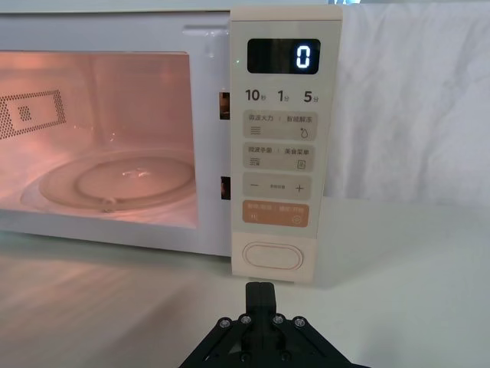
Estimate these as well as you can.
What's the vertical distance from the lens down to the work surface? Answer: around 9 inches
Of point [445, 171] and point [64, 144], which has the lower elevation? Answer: point [445, 171]
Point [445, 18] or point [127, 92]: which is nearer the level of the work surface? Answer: point [127, 92]
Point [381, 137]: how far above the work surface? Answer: around 4 inches
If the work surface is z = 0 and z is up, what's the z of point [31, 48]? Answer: around 9 inches
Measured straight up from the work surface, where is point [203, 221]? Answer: around 3 inches
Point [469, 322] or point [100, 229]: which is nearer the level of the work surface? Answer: point [469, 322]
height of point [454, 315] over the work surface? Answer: around 0 inches
